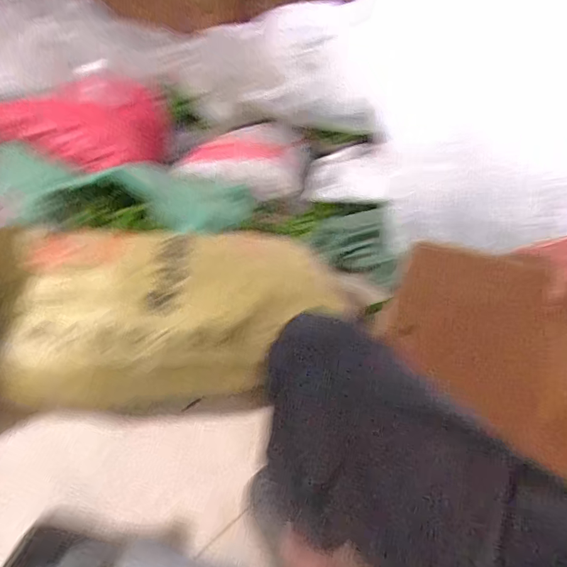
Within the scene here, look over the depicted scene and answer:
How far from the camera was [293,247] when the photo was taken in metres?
1.10

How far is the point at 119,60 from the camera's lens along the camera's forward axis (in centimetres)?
166.4

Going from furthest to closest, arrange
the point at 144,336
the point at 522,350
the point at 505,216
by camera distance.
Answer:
1. the point at 505,216
2. the point at 144,336
3. the point at 522,350

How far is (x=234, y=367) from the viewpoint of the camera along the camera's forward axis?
2.723 feet

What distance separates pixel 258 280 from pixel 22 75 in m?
1.18

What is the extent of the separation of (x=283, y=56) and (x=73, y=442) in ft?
4.11

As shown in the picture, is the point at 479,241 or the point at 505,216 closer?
the point at 505,216

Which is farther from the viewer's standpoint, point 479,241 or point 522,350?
point 479,241

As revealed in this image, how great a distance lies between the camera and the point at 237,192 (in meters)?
1.35

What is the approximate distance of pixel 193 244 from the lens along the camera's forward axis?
0.92 metres

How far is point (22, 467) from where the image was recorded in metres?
0.76

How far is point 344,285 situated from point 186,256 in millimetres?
595

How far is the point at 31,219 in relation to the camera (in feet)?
3.42

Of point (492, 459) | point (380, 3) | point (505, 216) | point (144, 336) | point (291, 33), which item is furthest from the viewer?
point (291, 33)

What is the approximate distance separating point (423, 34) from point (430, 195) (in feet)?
1.80

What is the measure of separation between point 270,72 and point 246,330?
3.303 ft

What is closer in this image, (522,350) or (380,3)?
(522,350)

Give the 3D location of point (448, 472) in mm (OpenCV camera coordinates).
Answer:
(143, 164, 368)

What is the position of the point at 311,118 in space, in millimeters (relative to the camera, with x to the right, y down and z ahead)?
(94, -556, 1429)

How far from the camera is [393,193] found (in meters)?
1.22

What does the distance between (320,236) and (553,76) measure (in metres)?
1.00

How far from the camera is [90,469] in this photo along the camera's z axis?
0.78m

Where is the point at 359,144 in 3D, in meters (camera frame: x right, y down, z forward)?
(0.265, -0.482, 1.469)
